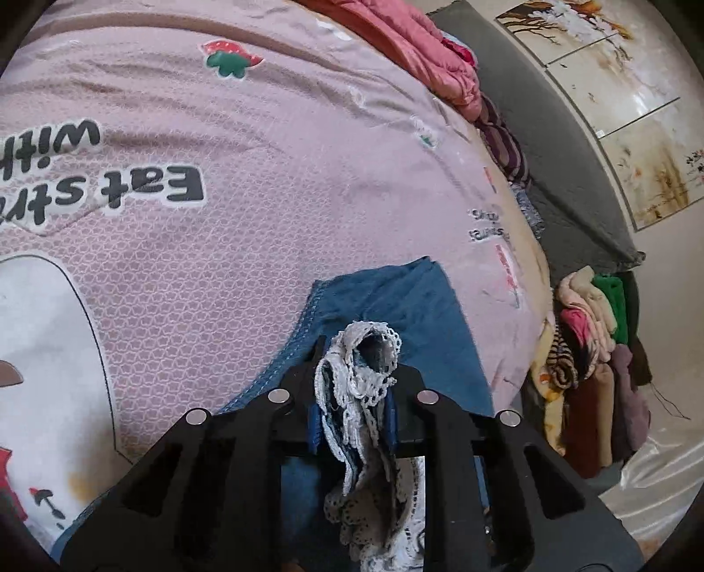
Is it pixel (207, 142) or pixel (388, 414) that's closer to the camera? Answer in a sentence.
When pixel (207, 142) and pixel (388, 414) are compared by distance to the camera, the closer is pixel (388, 414).
From where this photo was taken, how far away is pixel (254, 265)? Answer in a sentence.
From where the picture was taken, pixel (254, 265) is about 12.5 cm away.
How far is pixel (434, 306) from me, looking through this camera? Answer in a sentence.
The picture puts pixel (434, 306) at a depth of 18.4 cm.
Distance, pixel (207, 142) to pixel (178, 446)? Answer in a sentence.
The distance of pixel (207, 142) from pixel (178, 446) is about 14.3 cm.
Which object has the greater depth, pixel (178, 446) or pixel (253, 166)? Answer in a sentence.
Of pixel (178, 446) and pixel (253, 166), the one farther from the camera is pixel (253, 166).
What distance is pixel (259, 164) from the camera at? Answer in a sentence.
Pixel (259, 164) sits 14.3 cm from the camera.
